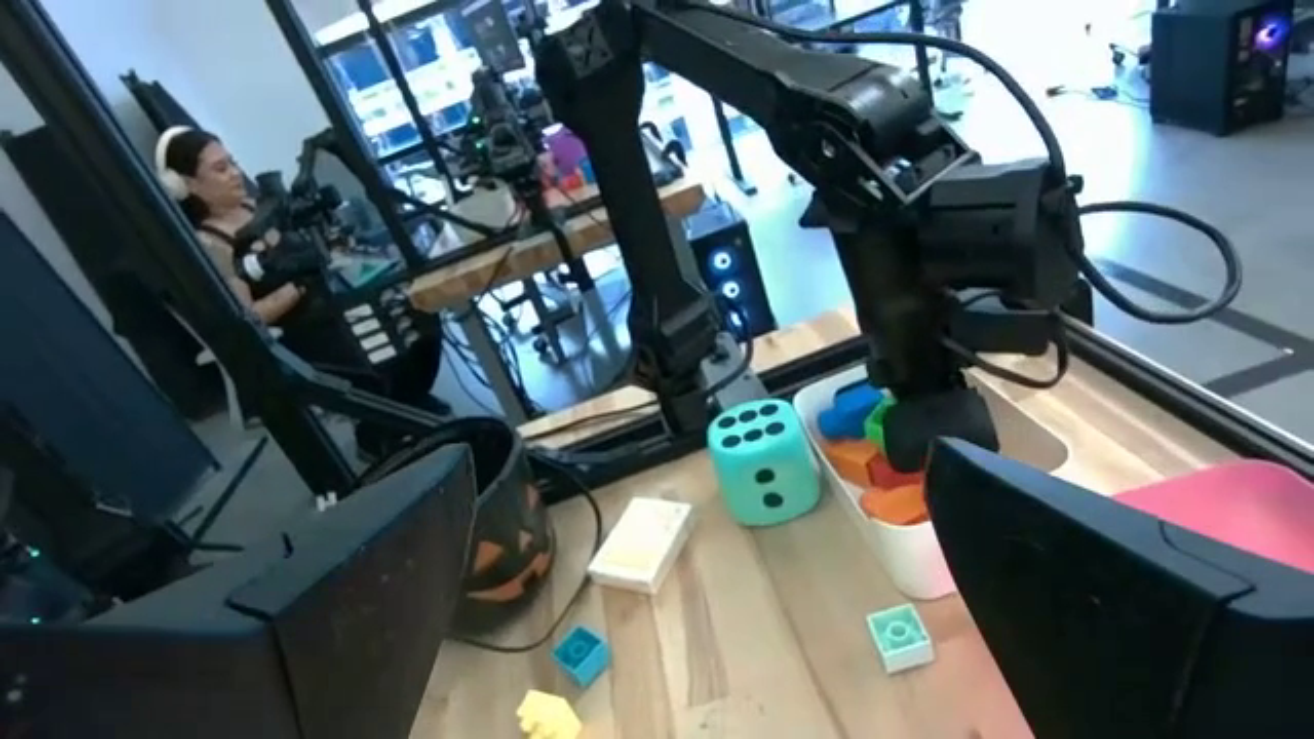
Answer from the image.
Prompt: Width across the teal foam die @ (764,464), please. (in inches) A rough figure will do.
Response: around 3 inches

Prompt: Tell me the distance from the viewpoint to the teal foam die @ (764,464). (in inches) A rough figure will do.
Response: around 22 inches

Prompt: Compute the norm of the vector from the teal foam die @ (764,464) to the white tray @ (906,545). (in inches) A rough figure will do.
Response: around 5 inches

